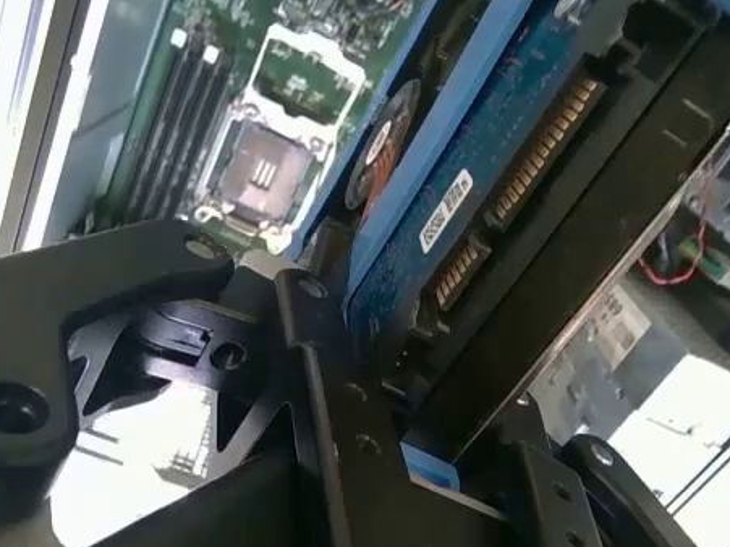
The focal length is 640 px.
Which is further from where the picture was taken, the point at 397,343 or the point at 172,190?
the point at 172,190

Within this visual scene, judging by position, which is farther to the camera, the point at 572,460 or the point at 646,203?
the point at 572,460

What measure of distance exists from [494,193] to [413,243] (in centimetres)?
2.2

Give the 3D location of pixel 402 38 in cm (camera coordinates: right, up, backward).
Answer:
(2.4, 14.7, -40.9)

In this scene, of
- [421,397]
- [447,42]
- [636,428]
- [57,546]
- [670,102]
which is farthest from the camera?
[636,428]

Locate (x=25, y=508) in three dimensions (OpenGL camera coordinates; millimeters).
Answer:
(-34, -24, -63)

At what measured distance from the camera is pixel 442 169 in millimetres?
119

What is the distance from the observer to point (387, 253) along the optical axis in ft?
0.413

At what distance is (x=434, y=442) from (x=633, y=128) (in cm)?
5.9

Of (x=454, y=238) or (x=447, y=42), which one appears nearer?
(x=454, y=238)

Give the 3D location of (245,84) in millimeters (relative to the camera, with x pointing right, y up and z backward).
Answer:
(-77, 122, -422)

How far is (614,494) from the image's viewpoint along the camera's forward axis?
10.7 cm

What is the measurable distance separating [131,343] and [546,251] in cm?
6.6

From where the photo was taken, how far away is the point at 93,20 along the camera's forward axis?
0.270m

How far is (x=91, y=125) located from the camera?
0.350 metres

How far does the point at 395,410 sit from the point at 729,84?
2.69 inches

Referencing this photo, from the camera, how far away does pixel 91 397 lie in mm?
96

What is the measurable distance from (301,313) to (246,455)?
0.025m

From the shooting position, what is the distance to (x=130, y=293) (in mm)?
91

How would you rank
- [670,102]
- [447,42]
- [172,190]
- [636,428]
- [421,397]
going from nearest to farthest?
[670,102] → [421,397] → [447,42] → [636,428] → [172,190]

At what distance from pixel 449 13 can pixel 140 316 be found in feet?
0.364

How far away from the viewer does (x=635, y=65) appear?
0.087 m

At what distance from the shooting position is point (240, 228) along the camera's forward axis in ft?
1.535
